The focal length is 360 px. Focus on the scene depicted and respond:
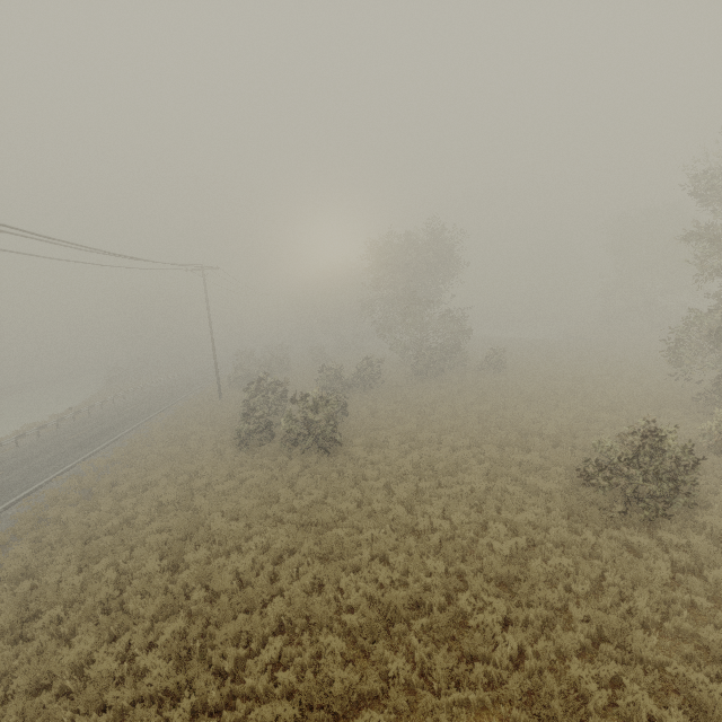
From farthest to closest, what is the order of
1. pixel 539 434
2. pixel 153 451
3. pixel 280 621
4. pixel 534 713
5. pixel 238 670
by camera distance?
pixel 153 451
pixel 539 434
pixel 280 621
pixel 238 670
pixel 534 713

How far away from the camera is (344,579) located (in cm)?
926

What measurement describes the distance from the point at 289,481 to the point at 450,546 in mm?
8118

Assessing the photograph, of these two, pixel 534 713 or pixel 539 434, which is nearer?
pixel 534 713

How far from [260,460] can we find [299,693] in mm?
11362

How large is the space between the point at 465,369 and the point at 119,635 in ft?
99.5

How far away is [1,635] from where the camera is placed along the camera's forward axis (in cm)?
895

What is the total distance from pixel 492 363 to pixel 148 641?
2904 cm

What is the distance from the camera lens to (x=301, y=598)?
8734 millimetres

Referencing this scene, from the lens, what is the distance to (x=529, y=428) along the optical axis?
58.3ft

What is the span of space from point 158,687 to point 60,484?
625 inches

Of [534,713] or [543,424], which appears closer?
[534,713]

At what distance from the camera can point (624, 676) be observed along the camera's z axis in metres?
6.54

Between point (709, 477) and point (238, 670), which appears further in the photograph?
point (709, 477)

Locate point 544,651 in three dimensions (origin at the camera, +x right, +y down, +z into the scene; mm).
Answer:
(3573, 5661, 7035)

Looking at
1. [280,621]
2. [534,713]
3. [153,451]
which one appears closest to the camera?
[534,713]

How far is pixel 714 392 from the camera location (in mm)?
16953

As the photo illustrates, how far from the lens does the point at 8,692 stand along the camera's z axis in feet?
24.5

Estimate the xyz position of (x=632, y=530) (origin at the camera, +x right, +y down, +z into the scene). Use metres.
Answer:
(7.42, 4.64, 9.88)

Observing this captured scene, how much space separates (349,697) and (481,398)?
18.6 meters

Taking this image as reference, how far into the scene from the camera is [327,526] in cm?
1241
